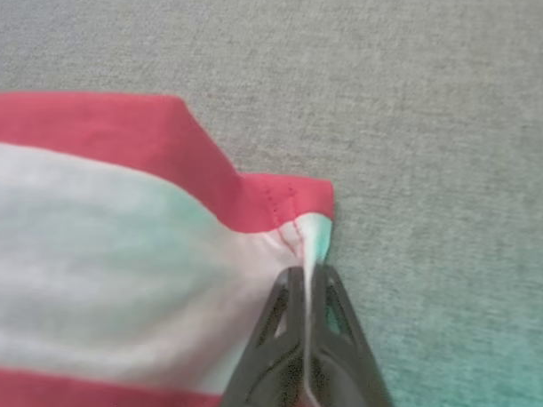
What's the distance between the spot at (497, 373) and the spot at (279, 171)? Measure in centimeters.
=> Close to 7.5 centimeters.
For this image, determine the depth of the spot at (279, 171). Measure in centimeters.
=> 12.6 centimeters.
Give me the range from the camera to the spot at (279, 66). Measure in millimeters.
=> Somewhere near 154 millimeters.
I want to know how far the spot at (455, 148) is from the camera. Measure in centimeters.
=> 11.9 centimeters, roughly.
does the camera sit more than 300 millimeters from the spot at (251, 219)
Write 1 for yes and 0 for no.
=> 0
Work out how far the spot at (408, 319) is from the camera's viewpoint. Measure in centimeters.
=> Around 9.5 centimeters.
